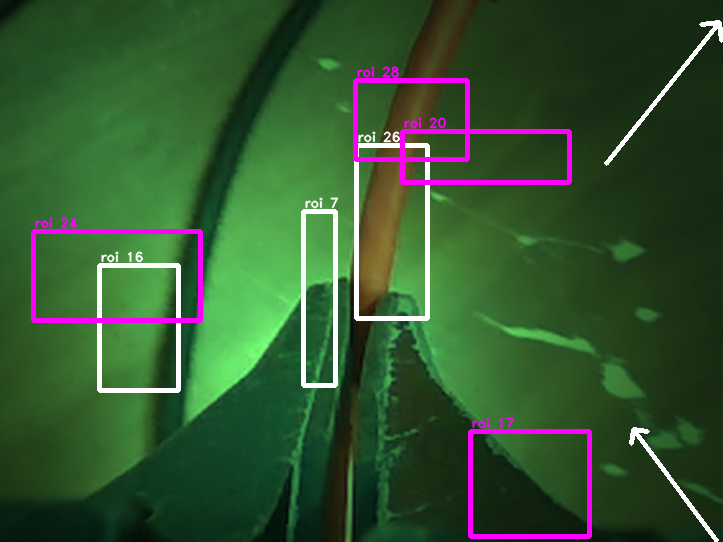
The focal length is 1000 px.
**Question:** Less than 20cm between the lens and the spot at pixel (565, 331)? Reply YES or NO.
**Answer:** NO

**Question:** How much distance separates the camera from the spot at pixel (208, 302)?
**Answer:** 22.7cm

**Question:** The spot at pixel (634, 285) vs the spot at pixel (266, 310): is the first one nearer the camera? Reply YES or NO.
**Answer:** NO

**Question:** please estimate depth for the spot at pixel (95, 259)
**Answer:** 21.7cm

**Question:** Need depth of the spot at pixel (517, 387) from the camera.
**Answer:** 25.8cm

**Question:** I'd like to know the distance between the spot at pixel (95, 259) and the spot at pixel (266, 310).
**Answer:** 4.0cm

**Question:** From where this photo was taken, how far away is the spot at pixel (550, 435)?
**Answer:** 26.2cm

